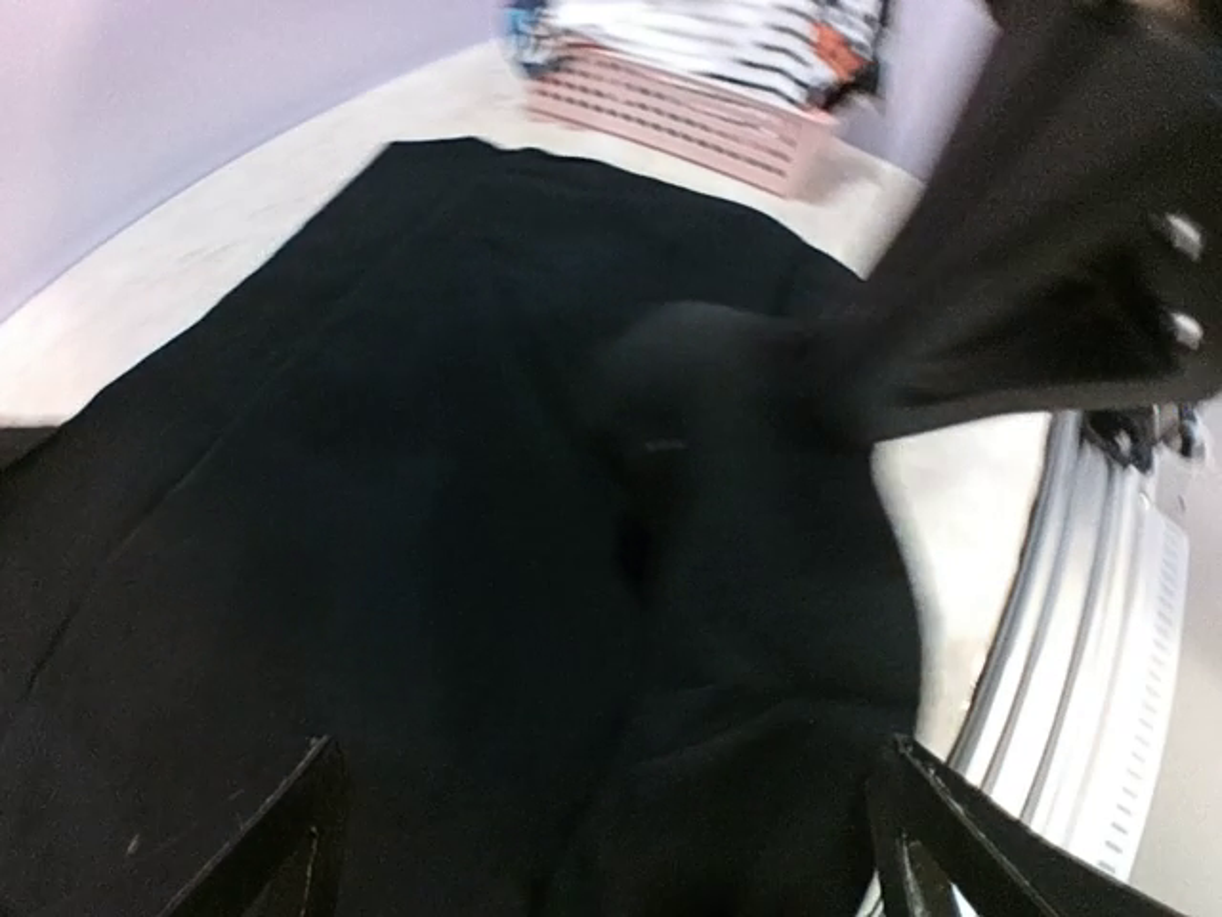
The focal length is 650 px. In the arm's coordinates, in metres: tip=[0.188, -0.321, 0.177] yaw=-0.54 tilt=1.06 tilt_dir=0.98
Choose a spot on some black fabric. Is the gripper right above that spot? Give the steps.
Black fabric: at (371, 514)
Where the gripper would land: (570, 828)
Error right in the image ~ -0.101 m
Error up in the image ~ 0.140 m
Image right, in the arm's axes = (cos(yaw), sin(yaw)) = (cos(-0.54), sin(-0.54)) = (0.858, -0.514)
Image up, in the arm's axes = (-sin(yaw), cos(yaw)) = (0.514, 0.858)
Move = error right * image right + error up * image up = -0.101 * (0.858, -0.514) + 0.140 * (0.514, 0.858) = (-0.015, 0.172) m
Goal = tip + move = (0.188, -0.321) + (-0.015, 0.172) = (0.173, -0.149) m
Length of the move = sqrt((-0.015)**2 + 0.172**2) = 0.173 m
Lined up (within 0.02 m)? 0.173 >= 0.02, so no
